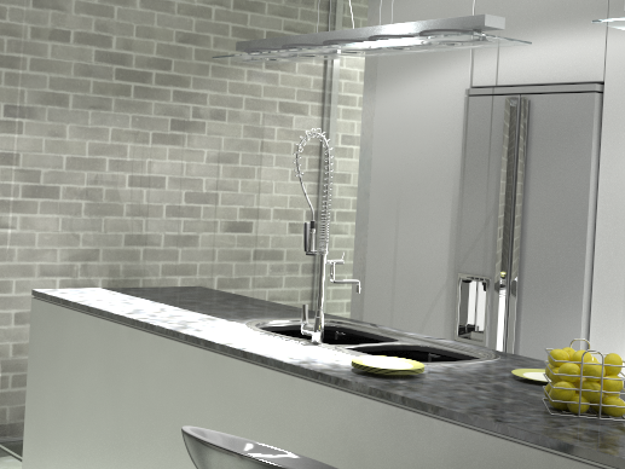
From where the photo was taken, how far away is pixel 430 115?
547cm

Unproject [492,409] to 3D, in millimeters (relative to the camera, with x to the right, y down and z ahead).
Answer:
(460, 447, 2828)

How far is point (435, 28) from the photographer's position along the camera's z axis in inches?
147

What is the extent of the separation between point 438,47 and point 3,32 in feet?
9.19

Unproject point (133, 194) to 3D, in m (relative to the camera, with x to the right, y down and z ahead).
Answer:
(-1.05, -0.24, 6.25)

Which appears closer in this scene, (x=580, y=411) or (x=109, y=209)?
(x=580, y=411)

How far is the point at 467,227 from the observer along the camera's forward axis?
523 centimetres

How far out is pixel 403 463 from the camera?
2920 millimetres

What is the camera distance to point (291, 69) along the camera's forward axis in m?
6.93

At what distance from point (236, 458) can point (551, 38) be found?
309cm

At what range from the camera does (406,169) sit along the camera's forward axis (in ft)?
18.4

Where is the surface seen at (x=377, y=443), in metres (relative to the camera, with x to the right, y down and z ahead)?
(0.18, 0.57, 3.00)

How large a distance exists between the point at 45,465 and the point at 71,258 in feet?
5.60

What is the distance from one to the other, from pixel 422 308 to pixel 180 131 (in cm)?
191

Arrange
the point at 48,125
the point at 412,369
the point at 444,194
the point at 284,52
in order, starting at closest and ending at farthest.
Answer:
1. the point at 412,369
2. the point at 284,52
3. the point at 444,194
4. the point at 48,125

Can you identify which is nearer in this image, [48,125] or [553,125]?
[553,125]

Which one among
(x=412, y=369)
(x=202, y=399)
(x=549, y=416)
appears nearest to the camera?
(x=549, y=416)

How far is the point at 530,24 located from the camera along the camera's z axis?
5.00 meters

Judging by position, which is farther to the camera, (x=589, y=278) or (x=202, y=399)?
(x=589, y=278)

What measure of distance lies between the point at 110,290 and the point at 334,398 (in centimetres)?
198

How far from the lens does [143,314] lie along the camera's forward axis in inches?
162

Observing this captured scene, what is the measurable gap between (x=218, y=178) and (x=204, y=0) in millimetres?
1095

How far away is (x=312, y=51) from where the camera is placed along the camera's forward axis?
4.16 m
